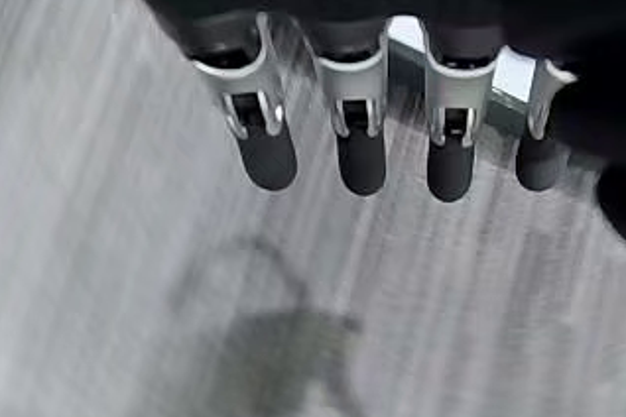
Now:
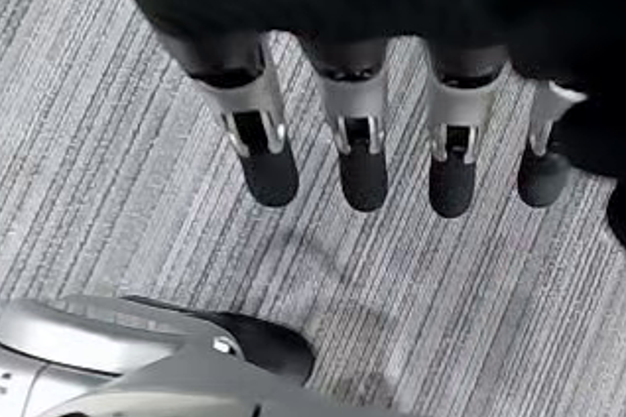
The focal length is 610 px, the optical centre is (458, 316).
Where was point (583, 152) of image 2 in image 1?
on the gripper
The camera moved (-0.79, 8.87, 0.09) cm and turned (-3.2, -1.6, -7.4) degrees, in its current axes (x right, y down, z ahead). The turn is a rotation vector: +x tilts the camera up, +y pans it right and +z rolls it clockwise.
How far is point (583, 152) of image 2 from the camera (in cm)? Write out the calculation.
In image 1: it moves with the camera, so can't triangulate
Depth: about 6.7 cm
